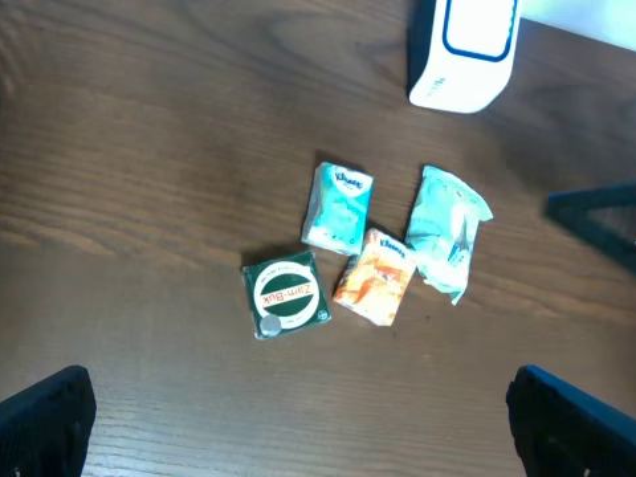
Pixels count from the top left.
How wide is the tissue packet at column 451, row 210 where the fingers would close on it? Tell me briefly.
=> Maybe 60 millimetres.
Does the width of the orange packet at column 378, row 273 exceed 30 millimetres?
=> Yes
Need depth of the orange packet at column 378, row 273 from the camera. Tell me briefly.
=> It's roughly 375 millimetres from the lens.
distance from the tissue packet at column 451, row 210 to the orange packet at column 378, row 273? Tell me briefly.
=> Approximately 96 millimetres.
